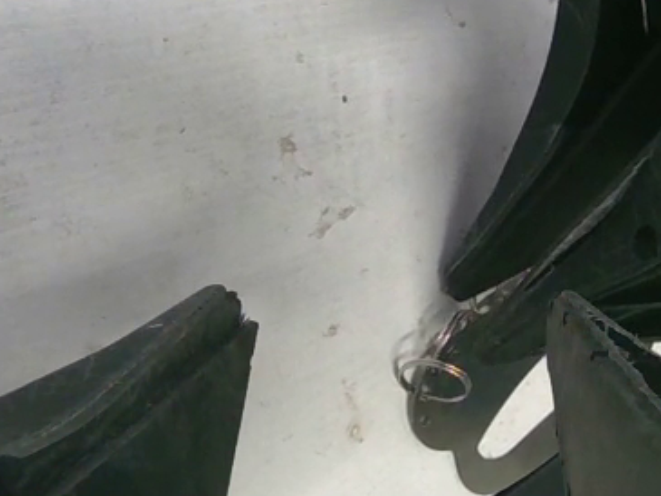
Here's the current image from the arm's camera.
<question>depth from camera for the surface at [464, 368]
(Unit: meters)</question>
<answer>Roughly 0.256 meters</answer>
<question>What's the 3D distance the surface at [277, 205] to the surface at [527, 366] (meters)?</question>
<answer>Roughly 0.107 meters</answer>
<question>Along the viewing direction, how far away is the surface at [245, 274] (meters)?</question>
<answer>Roughly 0.211 meters</answer>
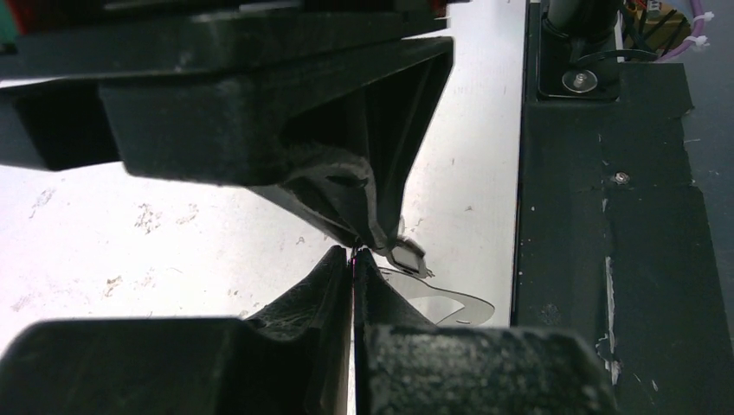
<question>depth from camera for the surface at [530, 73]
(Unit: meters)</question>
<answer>Roughly 0.374 meters</answer>
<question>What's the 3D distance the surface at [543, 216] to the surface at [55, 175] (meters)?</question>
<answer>Roughly 0.517 meters</answer>
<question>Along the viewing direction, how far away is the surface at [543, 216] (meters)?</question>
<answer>Roughly 0.307 meters</answer>
